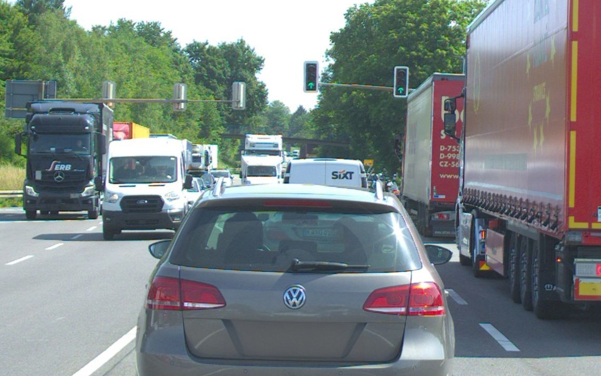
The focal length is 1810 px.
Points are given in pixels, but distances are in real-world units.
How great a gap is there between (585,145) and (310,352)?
7.79m

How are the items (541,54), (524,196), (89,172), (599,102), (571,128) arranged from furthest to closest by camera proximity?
1. (89,172)
2. (524,196)
3. (541,54)
4. (571,128)
5. (599,102)

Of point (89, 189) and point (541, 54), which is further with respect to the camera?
point (89, 189)

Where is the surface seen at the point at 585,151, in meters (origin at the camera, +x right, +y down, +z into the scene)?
(2.60, -0.33, 16.44)

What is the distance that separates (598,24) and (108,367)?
5609mm

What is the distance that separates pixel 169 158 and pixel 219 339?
121 feet

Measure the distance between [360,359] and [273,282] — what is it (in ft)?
1.91

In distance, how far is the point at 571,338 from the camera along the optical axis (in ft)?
57.8

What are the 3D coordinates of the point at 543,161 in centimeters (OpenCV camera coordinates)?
(273, -30, 2033)

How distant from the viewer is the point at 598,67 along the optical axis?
16.8 m

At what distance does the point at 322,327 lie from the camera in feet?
29.7

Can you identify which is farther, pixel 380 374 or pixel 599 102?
pixel 599 102

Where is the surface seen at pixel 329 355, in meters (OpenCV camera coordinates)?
(0.14, 0.83, 9.04)

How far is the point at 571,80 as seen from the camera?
17731 mm

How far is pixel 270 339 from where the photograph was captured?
9.13 m

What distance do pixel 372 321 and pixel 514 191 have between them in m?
14.9

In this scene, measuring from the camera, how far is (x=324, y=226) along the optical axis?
921 cm

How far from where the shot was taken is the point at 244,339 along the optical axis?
29.9 ft

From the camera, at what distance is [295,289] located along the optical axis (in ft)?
29.9

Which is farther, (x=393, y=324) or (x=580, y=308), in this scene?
(x=580, y=308)

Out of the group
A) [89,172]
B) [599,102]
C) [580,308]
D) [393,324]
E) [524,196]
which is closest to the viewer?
[393,324]

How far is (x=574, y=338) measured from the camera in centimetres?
1733

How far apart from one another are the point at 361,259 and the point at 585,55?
7.95m
